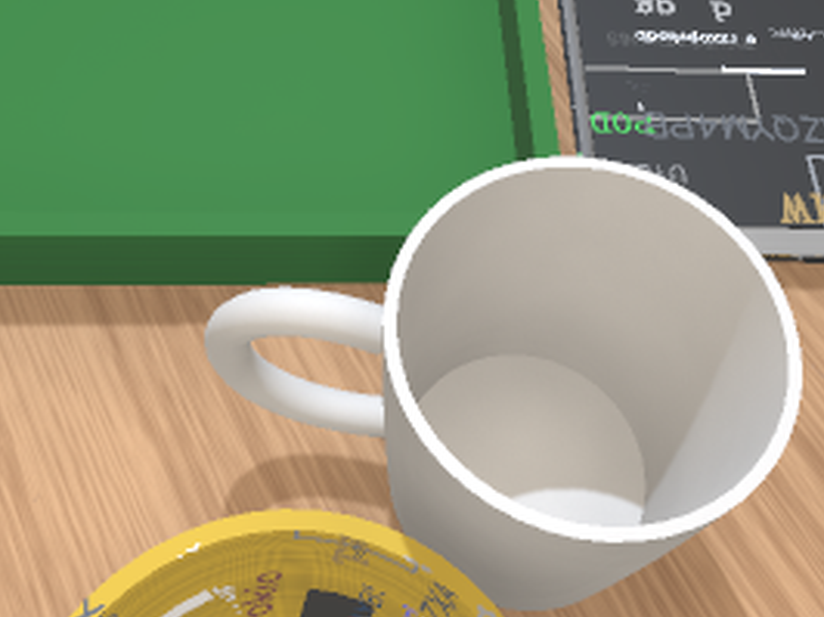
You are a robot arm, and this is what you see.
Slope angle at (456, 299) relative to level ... 86°
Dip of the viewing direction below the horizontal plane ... 63°
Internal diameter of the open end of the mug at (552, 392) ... 7.5 cm
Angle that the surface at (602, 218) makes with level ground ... 87°
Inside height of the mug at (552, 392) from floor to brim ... 8.3 cm
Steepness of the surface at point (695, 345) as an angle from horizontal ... 86°
